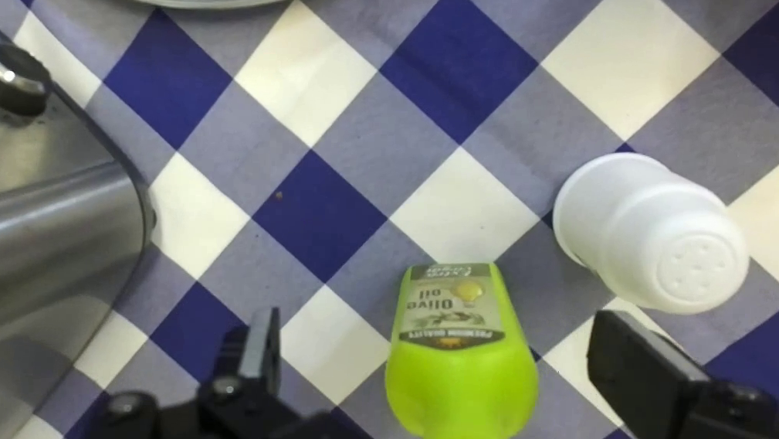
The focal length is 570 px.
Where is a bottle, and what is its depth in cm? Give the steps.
Position in the image: (459, 373)
Edge pixels: (390, 352), (535, 365)
Apparent span = sqrt((535 - 390)^2 + (365 - 352)^2) = 146 px
True span ≈ 4.0 cm
Depth = focal length * true span / apparent span = 570 * 4.0 / 146 = 15.6 cm
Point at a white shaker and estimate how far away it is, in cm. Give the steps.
Position in the image: (657, 233)
Edge pixels: (617, 296), (684, 178)
Apparent span = sqrt((684 - 617)^2 + (296 - 178)^2) = 136 px
True span ≈ 3.9 cm
Depth = focal length * true span / apparent span = 570 * 3.9 / 136 = 16.3 cm
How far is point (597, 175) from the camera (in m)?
0.202
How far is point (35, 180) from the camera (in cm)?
19.3
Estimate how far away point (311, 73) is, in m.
0.229
